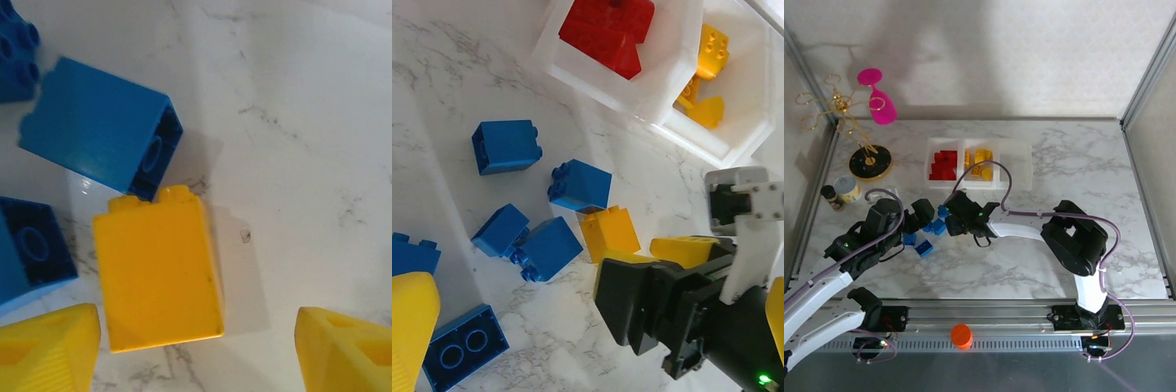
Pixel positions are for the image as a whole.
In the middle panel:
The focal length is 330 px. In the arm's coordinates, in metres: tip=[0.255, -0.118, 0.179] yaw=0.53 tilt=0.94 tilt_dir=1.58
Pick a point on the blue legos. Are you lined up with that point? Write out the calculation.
Blue legos: pixel (506, 145)
Where the gripper would land if it went straight down: (468, 280)
Offset right in the image ≈ 0.008 m
Offset up in the image ≈ 0.094 m
Image right, in the arm's axes = (cos(yaw), sin(yaw)) = (cos(0.53), sin(0.53)) = (0.863, 0.506)
Image up, in the arm's axes = (-sin(yaw), cos(yaw)) = (-0.506, 0.863)
Move = offset right * image right + offset up * image up = 0.008 * (0.863, 0.506) + 0.094 * (-0.506, 0.863) = (-0.041, 0.085) m
Goal = tip + move = (0.255, -0.118) + (-0.041, 0.085) = (0.214, -0.033) m
Distance to move = sqrt((-0.041)^2 + 0.085^2) = 0.094 m
Lined up (within 0.02 m)? 0.094 >= 0.02, so no
